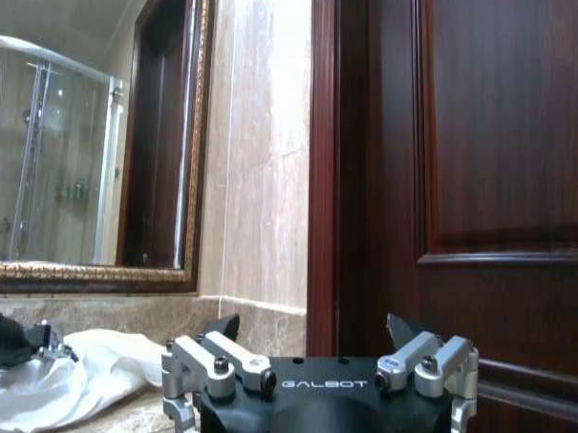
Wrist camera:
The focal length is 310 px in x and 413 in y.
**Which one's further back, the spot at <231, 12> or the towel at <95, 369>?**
spot at <231, 12>

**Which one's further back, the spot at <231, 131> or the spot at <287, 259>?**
spot at <231, 131>

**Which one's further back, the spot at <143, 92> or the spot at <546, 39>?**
spot at <143, 92>

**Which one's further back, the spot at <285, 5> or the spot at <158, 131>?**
spot at <158, 131>

